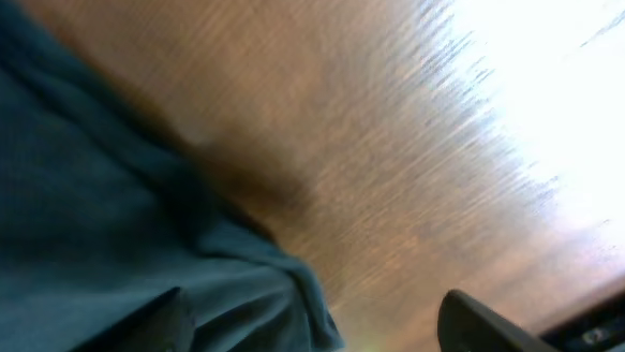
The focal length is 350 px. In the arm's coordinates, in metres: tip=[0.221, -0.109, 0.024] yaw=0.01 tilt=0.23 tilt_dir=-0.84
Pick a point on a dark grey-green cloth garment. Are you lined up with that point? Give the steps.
Dark grey-green cloth garment: at (104, 228)
Going straight down, the gripper lands at: (298, 216)
Gap right in the picture ≈ -0.063 m
Gap up in the picture ≈ 0.007 m, ignoring height (the point only appears below the landing spot because of the viewpoint)
Picture right, in the arm's axes = (cos(yaw), sin(yaw)) = (cos(0.01), sin(0.01)) = (1.000, 0.010)
Picture up, in the arm's axes = (-sin(yaw), cos(yaw)) = (-0.010, 1.000)
Move = gap right × picture right + gap up × picture up = -0.063 × (1.000, 0.010) + 0.007 × (-0.010, 1.000) = (-0.063, 0.006) m
New position = tip + move = (0.221, -0.109) + (-0.063, 0.006) = (0.158, -0.103) m
Distance to move = √((-0.063)² + 0.006²) = 0.063 m
Lined up (within 0.02 m)? 0.063 ≥ 0.02, so no
